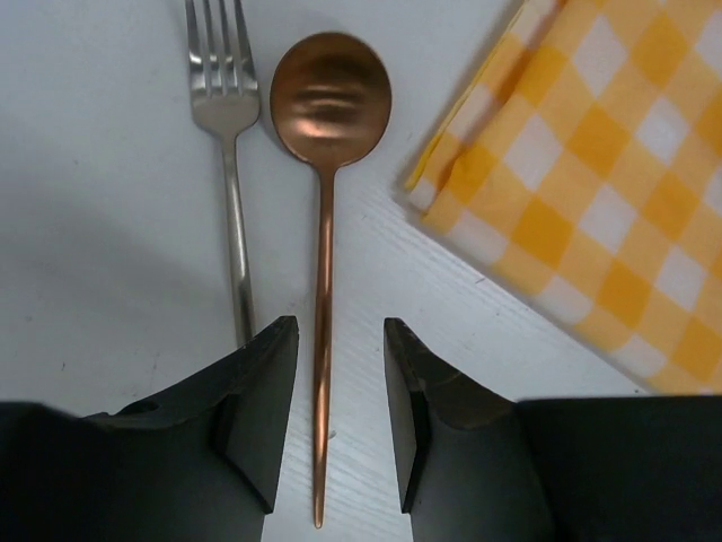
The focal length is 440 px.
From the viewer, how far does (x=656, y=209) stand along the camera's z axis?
0.693 ft

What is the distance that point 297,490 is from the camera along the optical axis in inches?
7.93

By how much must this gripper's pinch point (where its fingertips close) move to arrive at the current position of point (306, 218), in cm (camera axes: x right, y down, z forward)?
(-1.9, -4.2, 4.1)

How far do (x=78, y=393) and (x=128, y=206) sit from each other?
80 mm

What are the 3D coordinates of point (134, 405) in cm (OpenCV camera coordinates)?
(-3.9, 2.2, 7.4)

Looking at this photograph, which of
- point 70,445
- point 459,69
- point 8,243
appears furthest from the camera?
point 459,69

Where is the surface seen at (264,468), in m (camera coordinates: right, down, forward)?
(-0.022, 0.043, 0.099)

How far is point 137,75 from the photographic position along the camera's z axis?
6.80 inches

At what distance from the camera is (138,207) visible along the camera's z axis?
177 mm

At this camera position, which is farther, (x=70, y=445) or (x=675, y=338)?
(x=675, y=338)

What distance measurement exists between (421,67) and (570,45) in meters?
0.063

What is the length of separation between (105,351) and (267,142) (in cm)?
10.9

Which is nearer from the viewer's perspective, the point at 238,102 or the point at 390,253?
the point at 238,102

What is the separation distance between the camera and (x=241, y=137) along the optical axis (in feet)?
0.599

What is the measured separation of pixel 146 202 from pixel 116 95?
0.043 metres

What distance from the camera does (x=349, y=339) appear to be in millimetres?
199

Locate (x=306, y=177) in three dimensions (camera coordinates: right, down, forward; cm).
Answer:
(-2.5, -4.3, 18.9)

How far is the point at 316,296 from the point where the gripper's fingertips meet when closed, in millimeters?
48

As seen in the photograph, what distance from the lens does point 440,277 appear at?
20.5 cm

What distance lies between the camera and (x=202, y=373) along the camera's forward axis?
94 mm

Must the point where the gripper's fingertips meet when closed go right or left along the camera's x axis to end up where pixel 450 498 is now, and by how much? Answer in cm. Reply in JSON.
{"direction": "right", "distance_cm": 1.8}

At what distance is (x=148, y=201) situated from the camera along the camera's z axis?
0.178 meters

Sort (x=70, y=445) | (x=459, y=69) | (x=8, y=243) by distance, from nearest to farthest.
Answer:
(x=70, y=445) → (x=8, y=243) → (x=459, y=69)

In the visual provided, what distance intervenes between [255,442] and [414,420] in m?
0.034

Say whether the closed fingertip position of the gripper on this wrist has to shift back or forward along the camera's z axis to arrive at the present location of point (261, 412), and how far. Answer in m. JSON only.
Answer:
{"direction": "back", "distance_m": 0.054}

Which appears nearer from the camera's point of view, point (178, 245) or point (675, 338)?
point (178, 245)

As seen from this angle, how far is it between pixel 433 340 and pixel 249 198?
0.343 feet
